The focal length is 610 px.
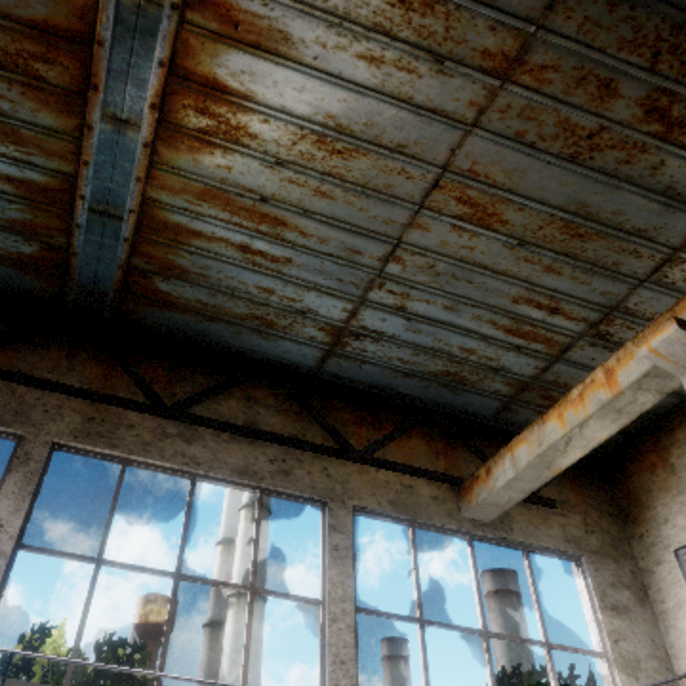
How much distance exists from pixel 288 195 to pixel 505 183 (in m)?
2.50

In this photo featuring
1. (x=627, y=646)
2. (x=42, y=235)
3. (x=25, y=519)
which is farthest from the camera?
(x=627, y=646)

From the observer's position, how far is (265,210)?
735 cm

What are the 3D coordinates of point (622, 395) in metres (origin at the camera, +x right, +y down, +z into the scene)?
(3.00, 0.53, 7.11)

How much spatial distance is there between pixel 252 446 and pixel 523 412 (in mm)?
4583

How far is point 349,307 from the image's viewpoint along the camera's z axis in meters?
8.64

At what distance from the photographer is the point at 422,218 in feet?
24.5

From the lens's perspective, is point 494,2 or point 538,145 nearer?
point 494,2

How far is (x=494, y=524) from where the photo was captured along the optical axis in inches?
376

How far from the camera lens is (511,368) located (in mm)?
9616

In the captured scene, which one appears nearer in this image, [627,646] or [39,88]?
[39,88]

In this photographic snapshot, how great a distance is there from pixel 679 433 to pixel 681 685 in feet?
11.1

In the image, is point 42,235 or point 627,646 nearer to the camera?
point 42,235

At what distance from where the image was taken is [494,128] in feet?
21.5

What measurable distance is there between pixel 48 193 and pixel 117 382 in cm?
274

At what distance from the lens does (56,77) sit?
596 centimetres

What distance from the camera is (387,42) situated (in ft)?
19.1

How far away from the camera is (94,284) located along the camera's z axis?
27.3 feet

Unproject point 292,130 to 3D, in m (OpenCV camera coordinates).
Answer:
(-0.57, -2.36, 6.53)

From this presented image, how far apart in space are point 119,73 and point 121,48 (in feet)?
0.90

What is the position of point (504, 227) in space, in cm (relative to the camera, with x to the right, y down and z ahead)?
(191, -143, 757)

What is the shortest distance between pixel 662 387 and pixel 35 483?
7.16 meters

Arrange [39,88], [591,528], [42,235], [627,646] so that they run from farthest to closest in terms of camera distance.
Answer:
1. [591,528]
2. [627,646]
3. [42,235]
4. [39,88]
